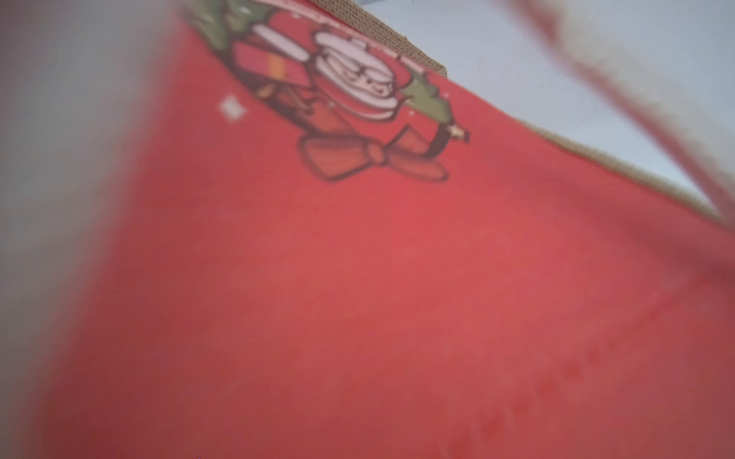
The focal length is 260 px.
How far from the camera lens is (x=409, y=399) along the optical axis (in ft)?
0.212

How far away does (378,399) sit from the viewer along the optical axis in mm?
67

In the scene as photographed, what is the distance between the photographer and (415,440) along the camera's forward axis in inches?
2.48

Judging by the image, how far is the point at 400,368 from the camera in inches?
2.46
